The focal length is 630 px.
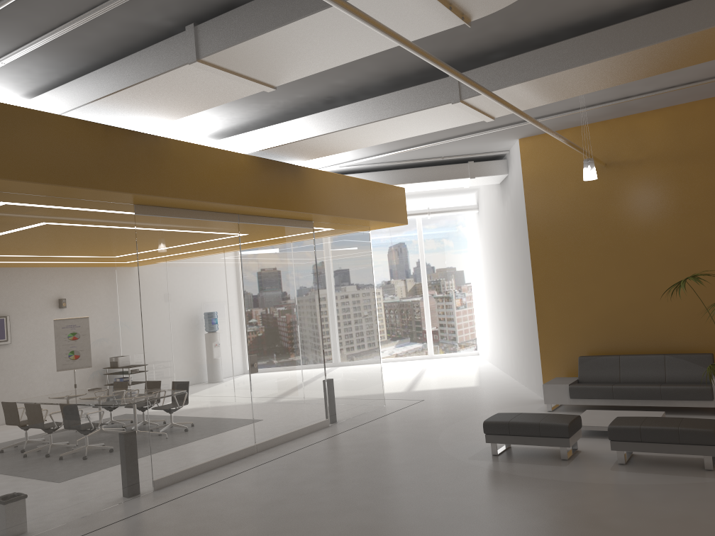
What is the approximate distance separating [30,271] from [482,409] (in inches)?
278

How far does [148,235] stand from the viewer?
7.42 meters

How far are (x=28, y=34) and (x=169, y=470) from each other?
482cm

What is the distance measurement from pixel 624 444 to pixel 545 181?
17.4 ft

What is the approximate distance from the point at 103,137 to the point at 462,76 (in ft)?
12.1

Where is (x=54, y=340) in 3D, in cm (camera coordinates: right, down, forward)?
(-304, 73, 631)

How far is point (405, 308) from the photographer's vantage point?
62.1 ft

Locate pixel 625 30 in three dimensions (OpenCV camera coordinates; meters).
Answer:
(2.51, -2.22, 5.89)

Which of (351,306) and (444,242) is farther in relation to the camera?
(444,242)

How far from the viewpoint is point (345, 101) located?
8032 mm

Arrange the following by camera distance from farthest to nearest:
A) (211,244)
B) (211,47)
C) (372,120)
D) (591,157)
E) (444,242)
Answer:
(444,242) → (591,157) → (211,244) → (372,120) → (211,47)

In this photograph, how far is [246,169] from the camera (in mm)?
8213

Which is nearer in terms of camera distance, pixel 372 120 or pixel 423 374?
pixel 372 120

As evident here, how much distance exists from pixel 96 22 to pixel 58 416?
12.4 feet

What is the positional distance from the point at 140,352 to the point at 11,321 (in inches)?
58.9

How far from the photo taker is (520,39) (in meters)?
6.51

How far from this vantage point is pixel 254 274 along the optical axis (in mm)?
8889

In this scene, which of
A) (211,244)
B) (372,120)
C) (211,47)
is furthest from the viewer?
(211,244)

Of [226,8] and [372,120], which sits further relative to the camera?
[372,120]

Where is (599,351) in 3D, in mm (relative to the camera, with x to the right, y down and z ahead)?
(3930, 1352, 10209)

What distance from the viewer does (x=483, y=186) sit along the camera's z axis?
1519cm

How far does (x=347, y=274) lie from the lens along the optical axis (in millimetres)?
10834

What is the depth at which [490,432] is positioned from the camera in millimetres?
7370
